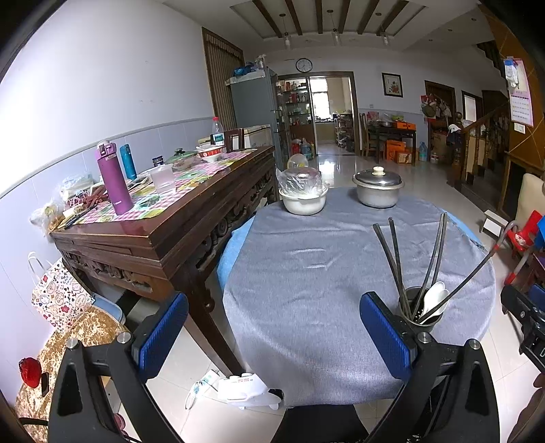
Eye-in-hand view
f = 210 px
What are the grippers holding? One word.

Nothing

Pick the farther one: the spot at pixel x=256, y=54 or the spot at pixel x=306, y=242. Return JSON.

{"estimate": "spot at pixel x=256, y=54"}

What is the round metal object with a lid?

A lidded cooking pot

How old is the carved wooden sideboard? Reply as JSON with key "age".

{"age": "cannot tell from the photo"}

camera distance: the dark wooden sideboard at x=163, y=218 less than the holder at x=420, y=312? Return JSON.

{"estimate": false}

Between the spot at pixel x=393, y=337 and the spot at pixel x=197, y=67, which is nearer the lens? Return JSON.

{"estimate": "spot at pixel x=393, y=337"}

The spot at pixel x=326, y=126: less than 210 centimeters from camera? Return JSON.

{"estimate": false}

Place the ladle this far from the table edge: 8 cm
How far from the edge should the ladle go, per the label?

The ladle should go 8 cm from the table edge.

